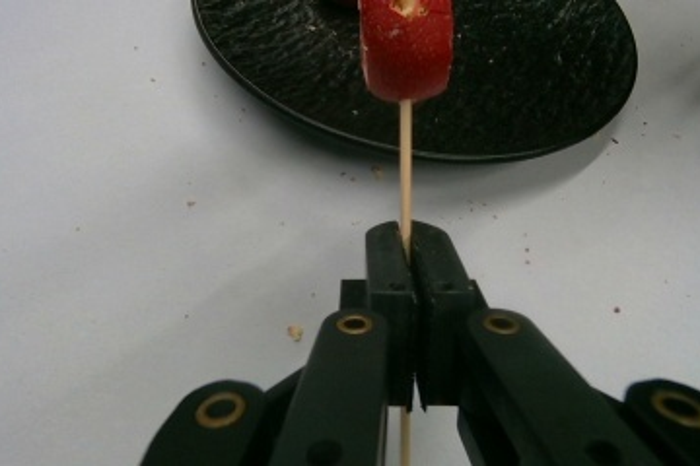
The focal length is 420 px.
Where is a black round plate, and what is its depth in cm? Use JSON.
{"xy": [543, 70], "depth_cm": 19.6}
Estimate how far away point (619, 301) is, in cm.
15.1
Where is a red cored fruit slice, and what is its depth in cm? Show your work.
Position in the image: (407, 33)
Opposite edges: (362, 50), (452, 50)
Span in the image = 452 - 362 = 90 px
Real span ≈ 1.8 cm
Distance = focal length * real span / span in the image = 420 * 1.8 / 90 = 8.4 cm
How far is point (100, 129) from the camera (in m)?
0.166
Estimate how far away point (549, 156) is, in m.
0.185
